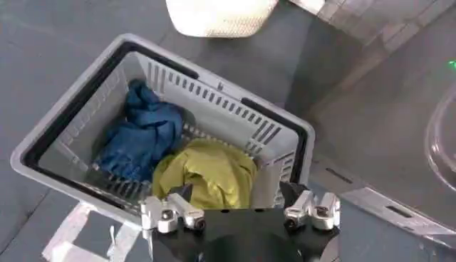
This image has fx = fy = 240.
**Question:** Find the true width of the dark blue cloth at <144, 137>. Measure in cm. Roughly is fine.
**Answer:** 13 cm

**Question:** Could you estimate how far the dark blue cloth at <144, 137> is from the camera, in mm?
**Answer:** 515 mm

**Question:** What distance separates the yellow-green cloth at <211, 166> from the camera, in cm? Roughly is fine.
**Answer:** 51 cm

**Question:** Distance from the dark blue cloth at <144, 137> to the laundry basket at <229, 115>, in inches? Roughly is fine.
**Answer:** 8 in

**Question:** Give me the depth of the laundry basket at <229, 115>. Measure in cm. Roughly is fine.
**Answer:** 55 cm

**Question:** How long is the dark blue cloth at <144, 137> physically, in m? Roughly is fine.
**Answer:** 0.19 m

